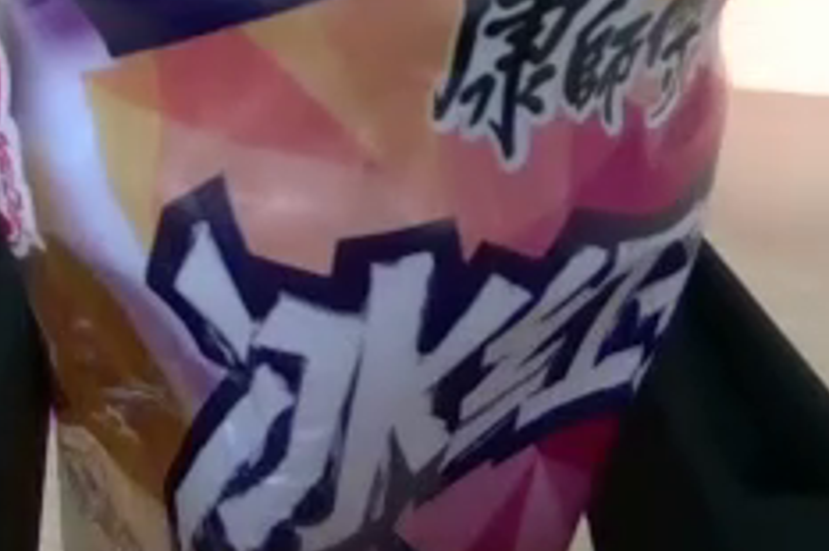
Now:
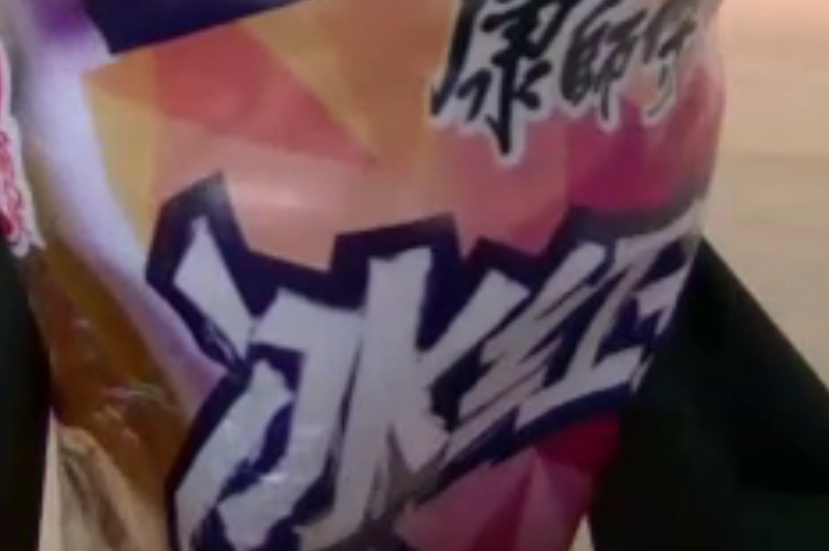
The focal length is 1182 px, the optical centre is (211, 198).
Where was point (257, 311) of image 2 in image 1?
moved
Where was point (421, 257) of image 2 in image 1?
moved
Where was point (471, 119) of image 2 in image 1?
moved
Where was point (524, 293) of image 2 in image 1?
on the gripper
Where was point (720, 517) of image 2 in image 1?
on the gripper
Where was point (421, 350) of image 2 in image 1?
moved
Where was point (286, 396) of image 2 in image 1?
moved
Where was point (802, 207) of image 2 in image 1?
out of view
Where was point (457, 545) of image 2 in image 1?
on the gripper
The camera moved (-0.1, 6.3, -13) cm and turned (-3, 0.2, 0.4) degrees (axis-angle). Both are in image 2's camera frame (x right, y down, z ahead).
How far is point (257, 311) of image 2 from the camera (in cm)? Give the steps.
Match in image 1: it moved, so can't triangulate
Depth: about 7.5 cm
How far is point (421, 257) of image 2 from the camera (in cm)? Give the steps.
Match in image 1: it moved, so can't triangulate
Depth: about 7.2 cm
